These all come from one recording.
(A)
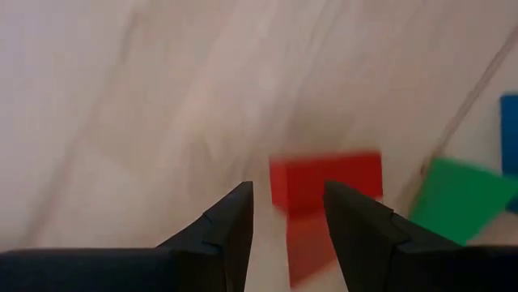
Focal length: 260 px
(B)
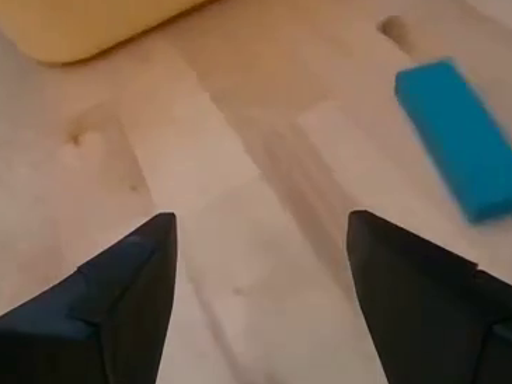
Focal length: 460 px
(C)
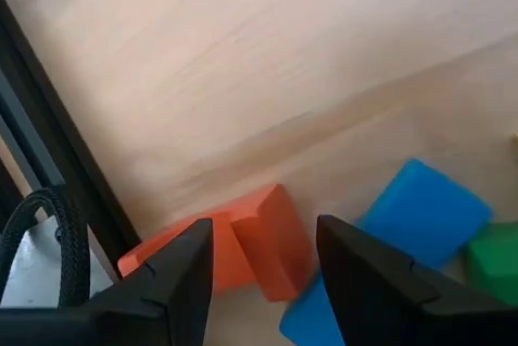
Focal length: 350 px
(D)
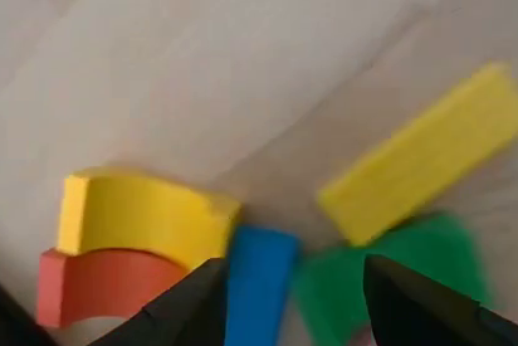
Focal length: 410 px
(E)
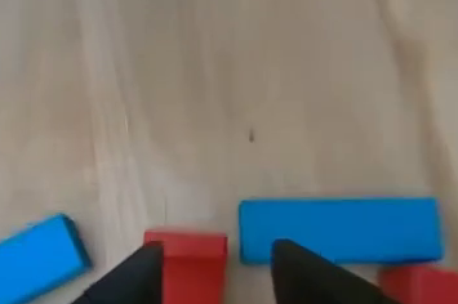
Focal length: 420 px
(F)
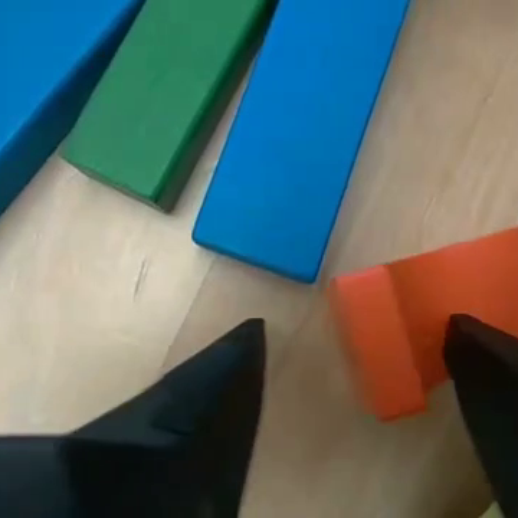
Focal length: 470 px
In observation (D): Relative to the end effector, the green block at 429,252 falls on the right.
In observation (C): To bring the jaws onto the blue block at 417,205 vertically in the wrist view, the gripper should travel 0.6 in up.
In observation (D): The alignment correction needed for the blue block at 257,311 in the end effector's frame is 0.4 in to the left and 1.4 in down.
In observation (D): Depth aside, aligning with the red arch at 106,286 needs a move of 2.7 in to the left and 1.1 in down.
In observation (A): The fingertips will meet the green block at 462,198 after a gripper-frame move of 3.7 in to the right, 0.6 in down and 0.8 in forward.
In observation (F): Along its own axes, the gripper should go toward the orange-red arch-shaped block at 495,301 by 1.2 in to the right and 0.5 in up.
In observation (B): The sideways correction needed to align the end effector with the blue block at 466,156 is 3.1 in to the right.
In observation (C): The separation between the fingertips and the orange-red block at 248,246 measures 0.3 in.
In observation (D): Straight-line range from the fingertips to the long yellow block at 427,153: 2.6 in.
